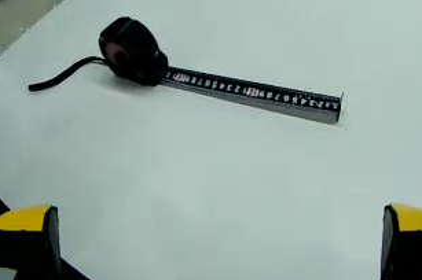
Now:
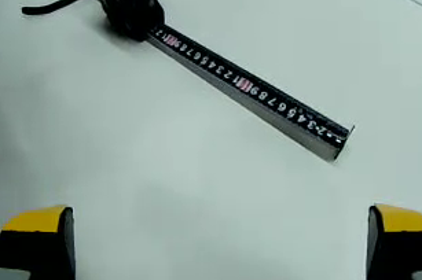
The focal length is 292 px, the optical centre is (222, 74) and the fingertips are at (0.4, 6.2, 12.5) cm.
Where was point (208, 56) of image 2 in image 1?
[216, 81]
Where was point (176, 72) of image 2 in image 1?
[194, 99]
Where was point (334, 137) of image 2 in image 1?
[331, 106]
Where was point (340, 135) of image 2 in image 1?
[335, 102]
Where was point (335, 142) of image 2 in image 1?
[333, 109]
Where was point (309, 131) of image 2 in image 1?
[312, 107]
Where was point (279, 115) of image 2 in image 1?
[286, 104]
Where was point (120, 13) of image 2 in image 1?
[132, 66]
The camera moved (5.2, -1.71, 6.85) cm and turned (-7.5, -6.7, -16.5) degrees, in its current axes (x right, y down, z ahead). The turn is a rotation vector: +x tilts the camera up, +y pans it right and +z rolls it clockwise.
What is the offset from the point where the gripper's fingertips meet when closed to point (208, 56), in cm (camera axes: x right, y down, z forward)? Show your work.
In image 1: (216, 81)
Lens distortion: small
Without the rotation = (216, 81) rotated by (7.5, 6.7, 16.5) degrees = (254, 46)
Shift in x = 254 - 208 = 46 px
Pixels from centre = 254 - 222 = 32 px
Depth = (focal length * move right - pixels from centre * move ahead) / shift = (292 * 5.2 - 32 * 6.85) / 46 = (1518.4 - 219.2) / 46 = 1299.2 / 46 = 28.2 cm
Right of the camera = (x - centre x) * depth / focal length = (208 - 222) * 28.2 / 292 = -1.4 cm
Down from the camera = (y - centre y) * depth / focal length = (56 - 74) * 28.2 / 292 = -1.7 cm
From the fingertips = (right, down, depth) - fingertips = (-1.4, -1.7, 28.2) - (0.4, 6.2, 12.5) = (-1.8, -7.9, 15.7) cm
Would the fingertips close on that exact spot? no
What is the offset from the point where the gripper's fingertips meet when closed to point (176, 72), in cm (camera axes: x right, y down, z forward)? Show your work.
In image 1: (194, 99)
Lens distortion: small
Without the rotation = (194, 99) rotated by (7.5, 6.7, 16.5) degrees = (227, 57)
Shift in x = 227 - 176 = 51 px
Pixels from centre = 227 - 222 = 5 px
Depth = (focal length * move right - pixels from centre * move ahead) / shift = (292 * 5.2 - 5 * 6.85) / 51 = (1518.4 - 34.25) / 51 = 1484.15 / 51 = 29.1 cm
Right of the camera = (x - centre x) * depth / focal length = (176 - 222) * 29.1 / 292 = -4.6 cm
Down from the camera = (y - centre y) * depth / focal length = (72 - 74) * 29.1 / 292 = -0.2 cm
From the fingertips = (right, down, depth) - fingertips = (-4.6, -0.2, 29.1) - (0.4, 6.2, 12.5) = (-5.0, -6.4, 16.6) cm
Would the fingertips close on that exact spot? no
